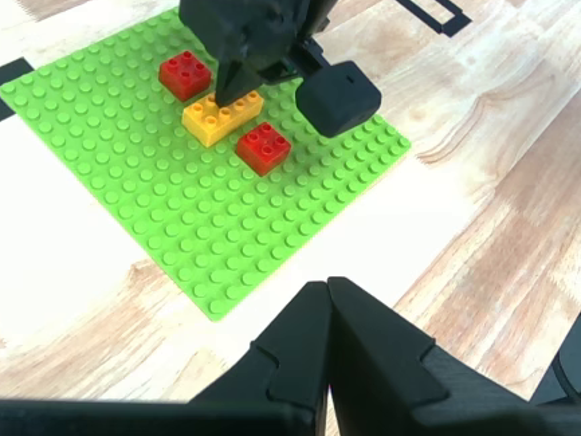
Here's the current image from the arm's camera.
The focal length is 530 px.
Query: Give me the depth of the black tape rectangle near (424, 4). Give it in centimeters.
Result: 61.8
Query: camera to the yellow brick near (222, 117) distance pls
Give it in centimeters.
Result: 42.0
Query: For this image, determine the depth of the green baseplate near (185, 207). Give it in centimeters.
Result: 39.4
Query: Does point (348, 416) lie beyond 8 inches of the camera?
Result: Nope
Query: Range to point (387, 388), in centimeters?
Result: 6.6
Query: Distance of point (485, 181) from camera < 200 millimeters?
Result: Nope
